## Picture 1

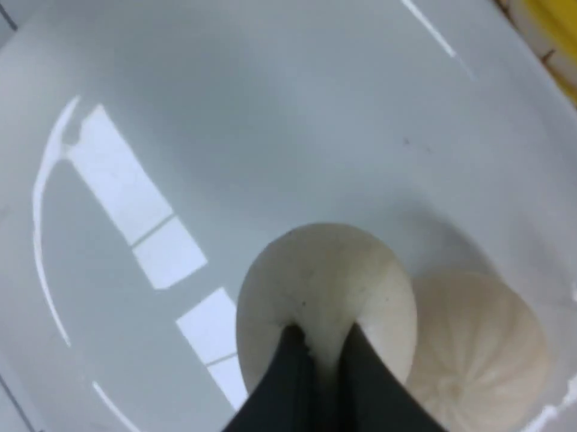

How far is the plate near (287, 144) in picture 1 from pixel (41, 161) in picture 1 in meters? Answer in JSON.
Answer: {"value_m": 0.112}
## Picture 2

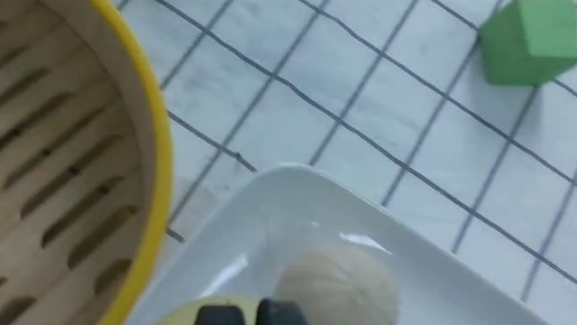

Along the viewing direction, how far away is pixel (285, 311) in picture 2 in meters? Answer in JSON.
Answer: {"value_m": 0.112}
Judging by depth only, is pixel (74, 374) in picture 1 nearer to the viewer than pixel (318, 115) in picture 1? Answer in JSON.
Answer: {"value": false}
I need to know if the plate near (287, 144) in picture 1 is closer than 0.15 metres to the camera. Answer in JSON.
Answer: {"value": false}
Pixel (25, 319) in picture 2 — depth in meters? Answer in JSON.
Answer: {"value_m": 0.298}
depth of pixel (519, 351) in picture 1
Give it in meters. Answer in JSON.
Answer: {"value_m": 0.153}
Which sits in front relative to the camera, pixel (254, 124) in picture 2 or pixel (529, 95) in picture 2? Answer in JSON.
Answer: {"value": "pixel (254, 124) in picture 2"}
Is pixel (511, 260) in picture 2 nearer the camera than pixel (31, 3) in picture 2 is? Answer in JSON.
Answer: {"value": false}
